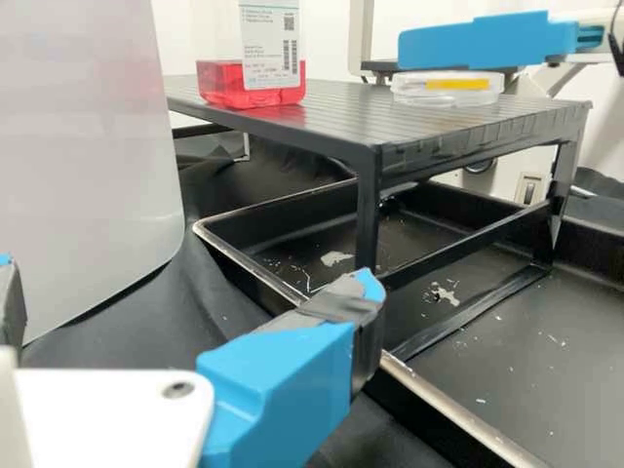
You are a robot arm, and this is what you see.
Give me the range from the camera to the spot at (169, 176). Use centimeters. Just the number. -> 39
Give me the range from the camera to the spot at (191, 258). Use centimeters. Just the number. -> 38
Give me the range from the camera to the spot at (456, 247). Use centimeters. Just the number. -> 30
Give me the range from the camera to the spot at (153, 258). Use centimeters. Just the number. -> 39
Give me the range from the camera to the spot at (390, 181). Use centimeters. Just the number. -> 22
